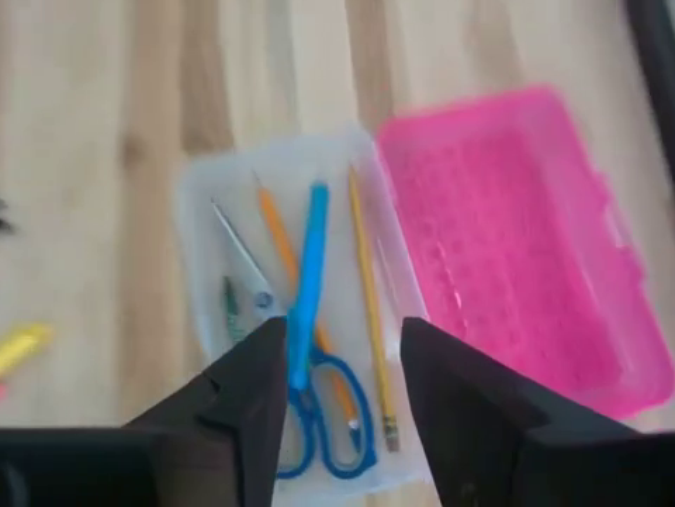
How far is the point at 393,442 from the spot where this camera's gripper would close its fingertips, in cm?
19.9

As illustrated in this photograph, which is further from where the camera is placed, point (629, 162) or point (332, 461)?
point (629, 162)

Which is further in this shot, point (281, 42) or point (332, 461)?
point (281, 42)

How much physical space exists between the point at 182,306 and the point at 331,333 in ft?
0.33

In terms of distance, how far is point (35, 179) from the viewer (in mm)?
306

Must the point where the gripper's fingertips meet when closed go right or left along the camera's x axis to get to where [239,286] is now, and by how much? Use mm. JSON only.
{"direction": "left", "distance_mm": 67}

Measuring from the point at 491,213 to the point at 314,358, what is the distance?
15.9 cm

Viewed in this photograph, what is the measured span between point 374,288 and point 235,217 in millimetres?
106

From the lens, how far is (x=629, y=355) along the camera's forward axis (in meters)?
0.30

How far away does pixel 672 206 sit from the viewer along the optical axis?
34.7cm

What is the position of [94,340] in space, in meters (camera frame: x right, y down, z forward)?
(-0.158, 0.056, 0.285)

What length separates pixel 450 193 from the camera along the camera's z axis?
328 millimetres

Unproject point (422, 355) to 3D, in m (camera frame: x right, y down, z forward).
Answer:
(0.016, 0.020, 0.091)

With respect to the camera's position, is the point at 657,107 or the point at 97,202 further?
the point at 657,107

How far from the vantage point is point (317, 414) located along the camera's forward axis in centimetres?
27.3

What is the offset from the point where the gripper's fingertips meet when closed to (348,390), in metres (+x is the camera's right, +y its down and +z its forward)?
(0.004, 0.065, 0.173)

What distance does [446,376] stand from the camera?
81 millimetres

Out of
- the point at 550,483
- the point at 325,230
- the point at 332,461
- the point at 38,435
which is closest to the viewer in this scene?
the point at 38,435

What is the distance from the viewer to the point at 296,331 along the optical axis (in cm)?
27.3

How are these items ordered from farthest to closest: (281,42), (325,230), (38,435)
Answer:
(281,42), (325,230), (38,435)

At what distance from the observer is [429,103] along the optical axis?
34.8 centimetres

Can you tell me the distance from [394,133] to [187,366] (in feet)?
0.68

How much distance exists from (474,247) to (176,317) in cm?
20.6

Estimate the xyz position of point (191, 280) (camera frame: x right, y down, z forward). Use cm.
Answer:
(-9.8, 1.8, 30.1)

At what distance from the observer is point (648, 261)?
13.21 inches

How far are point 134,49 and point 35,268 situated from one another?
0.18m

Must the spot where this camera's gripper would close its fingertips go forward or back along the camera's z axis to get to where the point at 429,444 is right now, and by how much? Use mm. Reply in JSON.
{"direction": "back", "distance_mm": 20}
